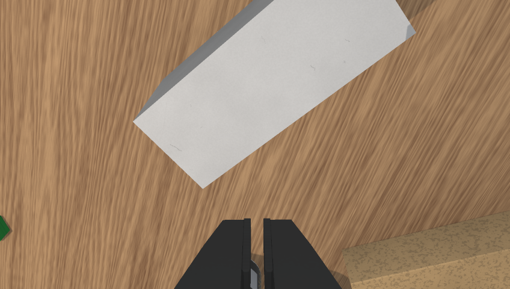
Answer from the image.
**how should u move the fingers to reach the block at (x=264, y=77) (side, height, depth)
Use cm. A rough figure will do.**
Right 0cm, up 1cm, forward 11cm

